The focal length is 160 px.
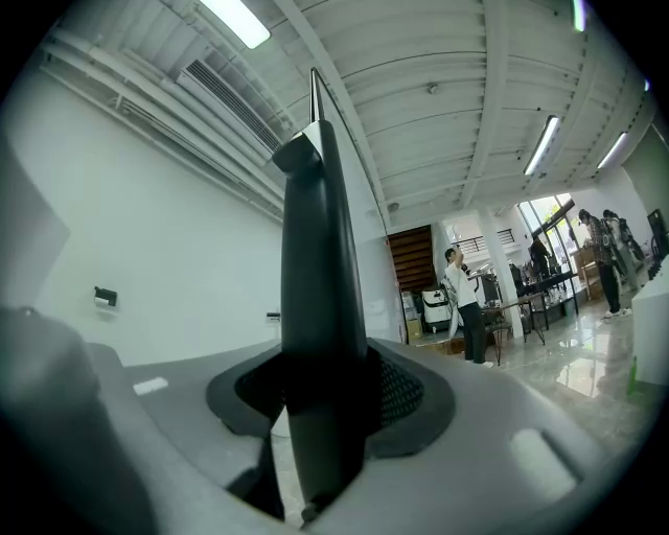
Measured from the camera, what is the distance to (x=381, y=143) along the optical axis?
156.7cm

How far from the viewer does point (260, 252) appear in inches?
77.04

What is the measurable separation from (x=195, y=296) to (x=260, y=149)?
154.6cm

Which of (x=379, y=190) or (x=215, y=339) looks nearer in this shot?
(x=215, y=339)

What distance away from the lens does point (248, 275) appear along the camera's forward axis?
1696 mm

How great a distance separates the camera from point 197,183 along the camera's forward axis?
4.124ft

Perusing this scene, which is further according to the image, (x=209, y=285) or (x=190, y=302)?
(x=209, y=285)

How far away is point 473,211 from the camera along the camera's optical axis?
241.1cm

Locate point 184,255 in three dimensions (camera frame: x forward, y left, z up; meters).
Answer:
(1.079, 1.283, 0.062)

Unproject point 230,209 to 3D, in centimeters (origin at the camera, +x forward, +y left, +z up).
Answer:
(163.8, 120.2, 63.4)

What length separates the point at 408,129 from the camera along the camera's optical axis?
136.3 cm

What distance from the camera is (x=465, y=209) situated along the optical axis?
248.6 centimetres

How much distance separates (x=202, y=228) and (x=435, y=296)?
4228 millimetres

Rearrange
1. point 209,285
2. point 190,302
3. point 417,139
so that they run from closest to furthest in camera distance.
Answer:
1. point 190,302
2. point 209,285
3. point 417,139

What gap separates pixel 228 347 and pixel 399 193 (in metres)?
3.130

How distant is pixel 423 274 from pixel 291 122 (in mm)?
4297

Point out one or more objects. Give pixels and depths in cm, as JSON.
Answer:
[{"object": "person", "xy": [465, 303], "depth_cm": 163.1}]

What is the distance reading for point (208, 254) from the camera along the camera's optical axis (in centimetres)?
130.2
